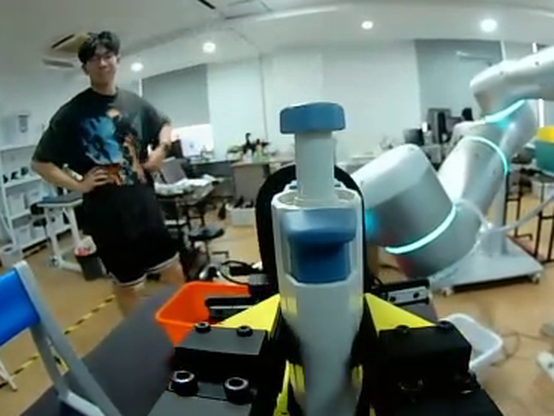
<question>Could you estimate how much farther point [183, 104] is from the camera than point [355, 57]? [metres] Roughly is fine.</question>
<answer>I'd say 1.0 m.</answer>
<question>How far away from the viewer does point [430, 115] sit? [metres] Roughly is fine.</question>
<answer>Roughly 4.6 m.</answer>
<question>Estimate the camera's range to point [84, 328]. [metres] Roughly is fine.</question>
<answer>It's about 1.9 m away.</answer>
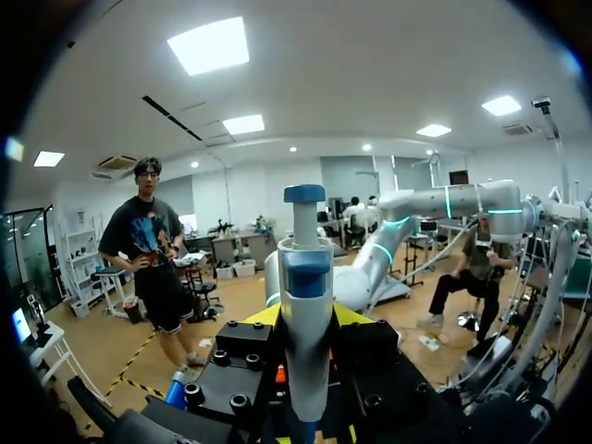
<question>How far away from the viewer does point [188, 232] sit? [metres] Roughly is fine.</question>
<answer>Roughly 4.9 m.</answer>
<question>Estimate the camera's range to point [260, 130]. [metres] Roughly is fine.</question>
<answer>It's about 3.1 m away.</answer>
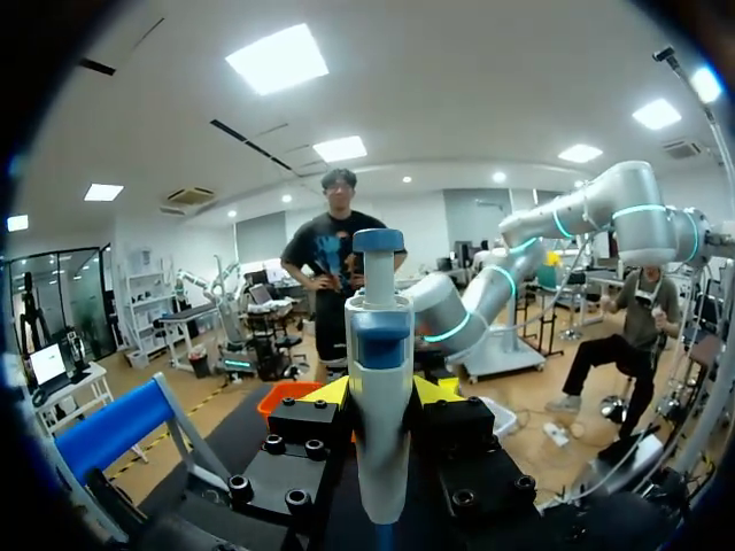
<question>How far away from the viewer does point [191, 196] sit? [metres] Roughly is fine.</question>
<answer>Roughly 3.0 m.</answer>
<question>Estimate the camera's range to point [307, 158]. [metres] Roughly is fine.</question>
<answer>It's about 2.9 m away.</answer>
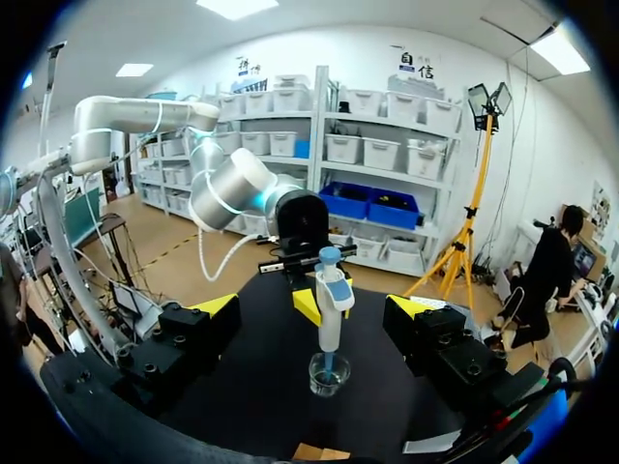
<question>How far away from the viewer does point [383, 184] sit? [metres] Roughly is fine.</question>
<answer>Roughly 2.0 m.</answer>
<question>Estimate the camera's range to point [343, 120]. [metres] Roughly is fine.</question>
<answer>It's about 1.8 m away.</answer>
